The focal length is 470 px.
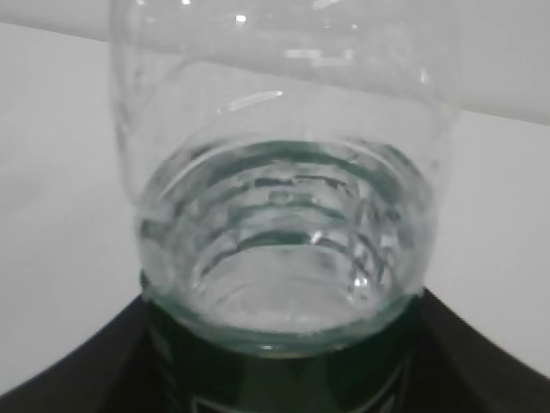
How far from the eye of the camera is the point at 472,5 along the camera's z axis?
416mm

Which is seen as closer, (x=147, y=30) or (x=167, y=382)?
(x=167, y=382)

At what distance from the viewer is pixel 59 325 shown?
27.1 cm

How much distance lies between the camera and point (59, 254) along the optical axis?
317 millimetres

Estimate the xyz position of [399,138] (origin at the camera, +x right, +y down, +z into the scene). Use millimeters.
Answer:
(110, -60, 415)

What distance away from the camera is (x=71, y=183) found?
380mm

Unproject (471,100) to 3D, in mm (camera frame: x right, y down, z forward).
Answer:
(196, -106, 469)

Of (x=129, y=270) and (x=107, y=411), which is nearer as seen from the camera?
(x=107, y=411)

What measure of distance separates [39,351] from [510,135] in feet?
1.31

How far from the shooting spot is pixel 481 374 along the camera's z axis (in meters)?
0.07

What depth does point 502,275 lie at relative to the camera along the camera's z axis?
289mm

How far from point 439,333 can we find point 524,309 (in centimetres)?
21.5

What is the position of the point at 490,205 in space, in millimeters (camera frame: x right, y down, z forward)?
(157, -1, 345)

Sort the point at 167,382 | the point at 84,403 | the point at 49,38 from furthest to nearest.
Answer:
the point at 49,38 > the point at 167,382 > the point at 84,403

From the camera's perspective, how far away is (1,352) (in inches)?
10.17

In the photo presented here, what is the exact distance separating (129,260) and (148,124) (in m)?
0.18

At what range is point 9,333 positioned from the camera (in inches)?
10.55

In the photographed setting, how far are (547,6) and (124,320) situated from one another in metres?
0.44

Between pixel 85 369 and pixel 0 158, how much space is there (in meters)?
0.40

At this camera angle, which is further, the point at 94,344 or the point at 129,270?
the point at 129,270

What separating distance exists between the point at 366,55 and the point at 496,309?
0.27 meters

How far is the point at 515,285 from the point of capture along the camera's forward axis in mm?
284

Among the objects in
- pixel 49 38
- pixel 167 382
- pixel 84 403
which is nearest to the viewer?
pixel 84 403
